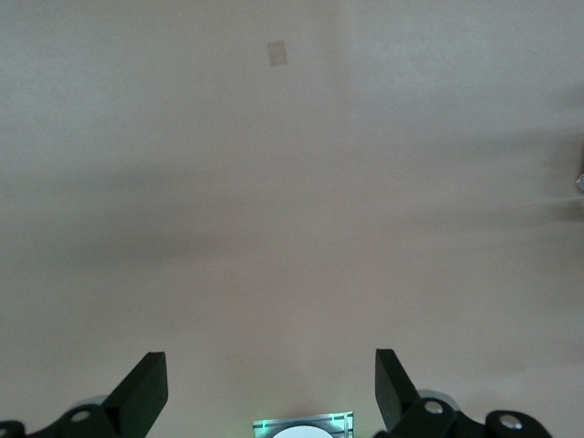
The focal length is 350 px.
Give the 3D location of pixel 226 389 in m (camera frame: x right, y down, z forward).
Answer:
(-0.123, 0.301, 0.637)

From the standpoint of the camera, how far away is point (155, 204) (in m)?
0.525

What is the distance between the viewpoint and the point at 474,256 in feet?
1.945

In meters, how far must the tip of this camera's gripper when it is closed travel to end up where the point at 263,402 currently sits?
0.562

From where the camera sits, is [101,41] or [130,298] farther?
[130,298]

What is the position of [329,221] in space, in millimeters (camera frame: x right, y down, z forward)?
(55, -3, 554)

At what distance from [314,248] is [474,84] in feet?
1.107

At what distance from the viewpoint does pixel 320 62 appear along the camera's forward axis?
48.3 centimetres

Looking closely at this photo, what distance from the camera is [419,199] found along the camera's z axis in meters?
0.554

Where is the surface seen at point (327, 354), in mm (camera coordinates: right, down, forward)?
(58, 235, 631)

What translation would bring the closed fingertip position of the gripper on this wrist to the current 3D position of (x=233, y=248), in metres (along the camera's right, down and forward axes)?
(-0.087, -0.022, 0.392)

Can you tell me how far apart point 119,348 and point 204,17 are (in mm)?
530

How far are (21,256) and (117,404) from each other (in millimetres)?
553

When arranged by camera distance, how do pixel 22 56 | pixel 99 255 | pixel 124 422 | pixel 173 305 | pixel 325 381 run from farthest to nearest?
pixel 325 381, pixel 173 305, pixel 99 255, pixel 22 56, pixel 124 422

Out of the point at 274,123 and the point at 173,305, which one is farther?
the point at 173,305

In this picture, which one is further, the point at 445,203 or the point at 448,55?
the point at 445,203

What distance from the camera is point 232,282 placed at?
573mm

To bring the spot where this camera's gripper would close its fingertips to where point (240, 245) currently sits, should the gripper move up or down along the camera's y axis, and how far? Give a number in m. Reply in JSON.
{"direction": "up", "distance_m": 0.028}

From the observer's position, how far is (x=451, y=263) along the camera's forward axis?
23.36 inches

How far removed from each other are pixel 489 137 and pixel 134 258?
0.576m

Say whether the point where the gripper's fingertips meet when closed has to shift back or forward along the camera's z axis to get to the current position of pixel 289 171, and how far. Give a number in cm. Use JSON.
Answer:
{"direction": "forward", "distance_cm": 36.1}

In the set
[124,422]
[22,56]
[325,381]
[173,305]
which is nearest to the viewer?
[124,422]

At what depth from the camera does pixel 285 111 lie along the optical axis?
1.639ft

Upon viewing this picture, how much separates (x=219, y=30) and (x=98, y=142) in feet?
0.749

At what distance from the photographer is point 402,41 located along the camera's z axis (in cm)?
48.3

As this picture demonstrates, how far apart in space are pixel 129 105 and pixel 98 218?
0.174 meters

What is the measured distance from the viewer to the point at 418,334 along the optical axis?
632mm
